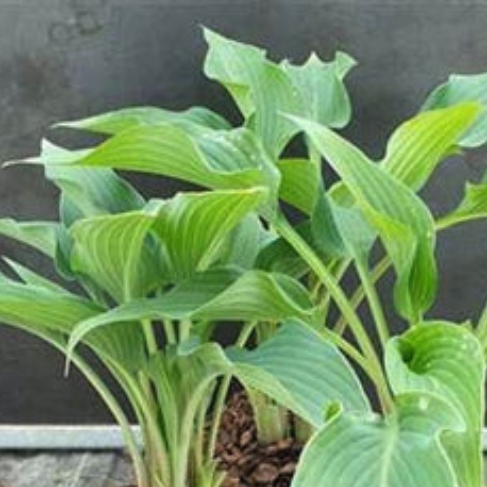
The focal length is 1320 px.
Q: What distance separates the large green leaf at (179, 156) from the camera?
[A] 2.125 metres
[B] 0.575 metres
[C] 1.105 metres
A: B
